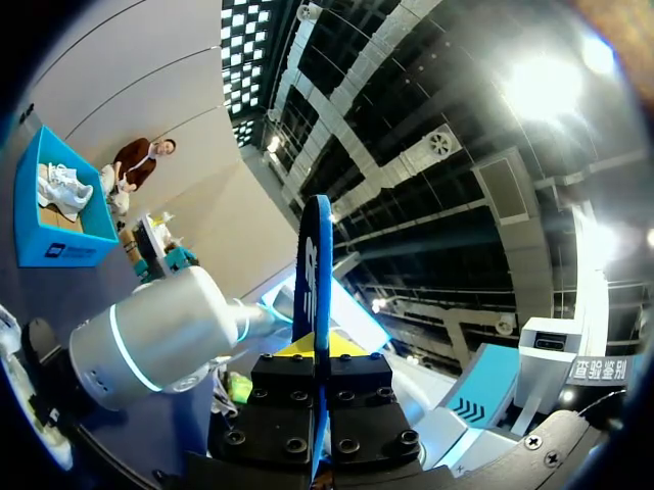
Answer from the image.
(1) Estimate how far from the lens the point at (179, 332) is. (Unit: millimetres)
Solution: 143 mm
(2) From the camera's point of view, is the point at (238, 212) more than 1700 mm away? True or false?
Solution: true
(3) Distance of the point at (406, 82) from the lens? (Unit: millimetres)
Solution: 3604 mm
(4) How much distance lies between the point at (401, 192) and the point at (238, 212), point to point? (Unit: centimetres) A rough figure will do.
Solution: 490 cm
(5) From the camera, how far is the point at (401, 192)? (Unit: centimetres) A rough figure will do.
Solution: 578 cm
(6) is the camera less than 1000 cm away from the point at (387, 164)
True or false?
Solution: true
